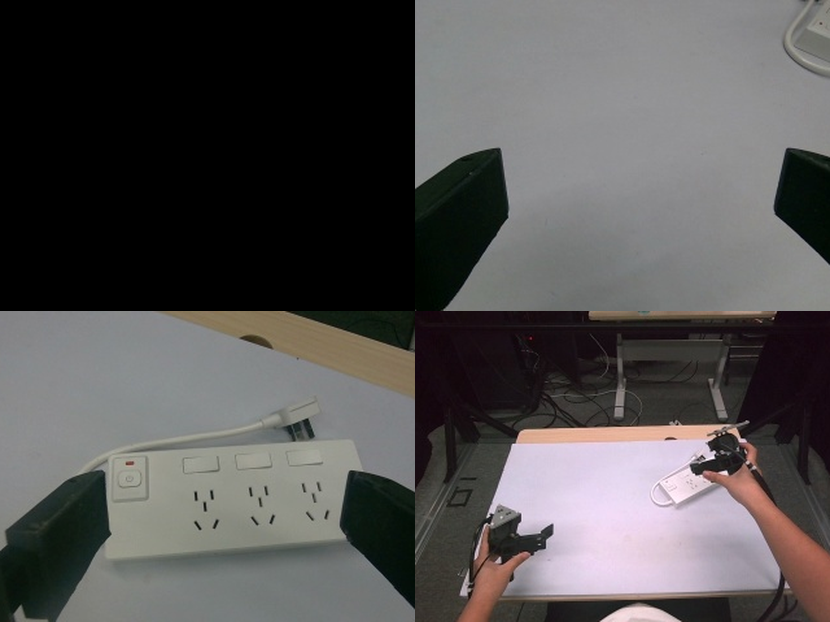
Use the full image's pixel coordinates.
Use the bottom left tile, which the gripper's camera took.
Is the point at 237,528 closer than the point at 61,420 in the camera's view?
Yes

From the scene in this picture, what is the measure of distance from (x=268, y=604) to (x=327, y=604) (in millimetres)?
46

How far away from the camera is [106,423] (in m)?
0.272

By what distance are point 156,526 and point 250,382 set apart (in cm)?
17.9

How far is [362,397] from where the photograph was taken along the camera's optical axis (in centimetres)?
29.6

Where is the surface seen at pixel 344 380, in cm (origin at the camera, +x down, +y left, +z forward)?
(-9.2, -14.5, 30.3)

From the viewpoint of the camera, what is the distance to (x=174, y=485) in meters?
0.224

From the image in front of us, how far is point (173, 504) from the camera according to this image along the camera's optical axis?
21.8 cm

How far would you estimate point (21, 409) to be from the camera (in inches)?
10.73

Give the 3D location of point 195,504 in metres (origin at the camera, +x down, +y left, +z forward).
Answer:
(0.030, 0.010, 0.219)

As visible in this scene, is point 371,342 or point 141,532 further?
point 371,342

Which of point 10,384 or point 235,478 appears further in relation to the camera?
point 10,384

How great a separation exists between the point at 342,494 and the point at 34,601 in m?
0.223

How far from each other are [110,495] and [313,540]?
15.9cm

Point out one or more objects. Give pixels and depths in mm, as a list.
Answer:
- white power strip (229, 499): 222 mm

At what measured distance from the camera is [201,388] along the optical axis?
0.293 metres

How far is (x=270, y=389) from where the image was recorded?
0.294 meters

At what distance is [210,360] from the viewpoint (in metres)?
0.307
